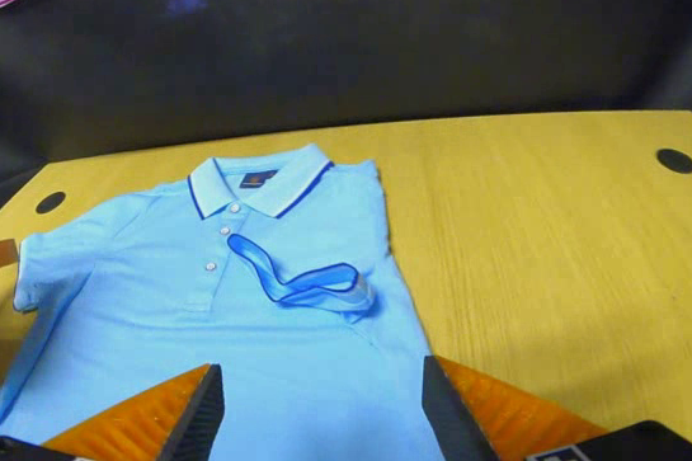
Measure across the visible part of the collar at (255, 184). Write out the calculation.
Real size ≈ 14.9 cm
Edge pixels: (192, 194), (319, 176)
Apparent size = √((319 − 192)² + (194 − 176)²) = 128 px
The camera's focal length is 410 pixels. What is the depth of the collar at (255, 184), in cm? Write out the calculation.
Depth = focal length × real size / apparent size = 410 × 14.9 / 128 = 47.7 cm
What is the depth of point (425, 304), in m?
0.282
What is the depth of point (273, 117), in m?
0.532
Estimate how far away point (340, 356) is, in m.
0.259
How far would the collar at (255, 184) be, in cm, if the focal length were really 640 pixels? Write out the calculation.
Depth = focal length × real size / apparent size = 640 × 14.9 / 128 = 74.5 cm
